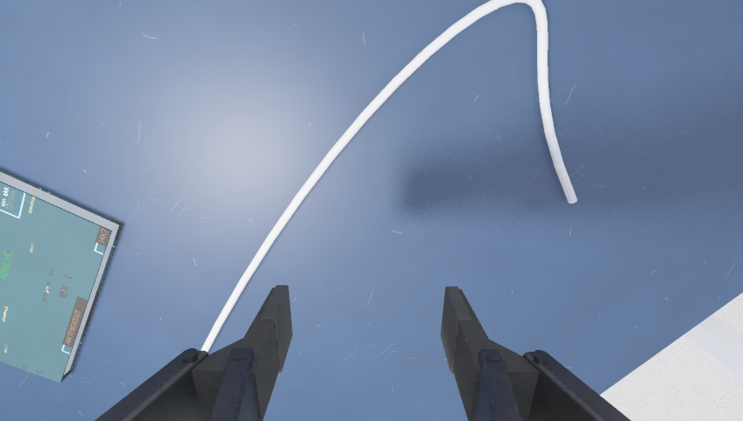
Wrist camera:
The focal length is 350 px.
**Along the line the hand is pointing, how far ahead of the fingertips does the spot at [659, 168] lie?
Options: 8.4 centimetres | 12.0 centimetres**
12.0 centimetres

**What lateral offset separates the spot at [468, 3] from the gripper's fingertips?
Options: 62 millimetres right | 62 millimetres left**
62 millimetres right

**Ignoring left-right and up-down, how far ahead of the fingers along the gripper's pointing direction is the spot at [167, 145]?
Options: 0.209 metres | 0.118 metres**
0.118 metres

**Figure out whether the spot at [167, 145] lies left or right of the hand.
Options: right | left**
left

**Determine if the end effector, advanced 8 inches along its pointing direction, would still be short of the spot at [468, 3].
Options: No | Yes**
No

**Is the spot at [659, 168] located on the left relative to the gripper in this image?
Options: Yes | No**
No

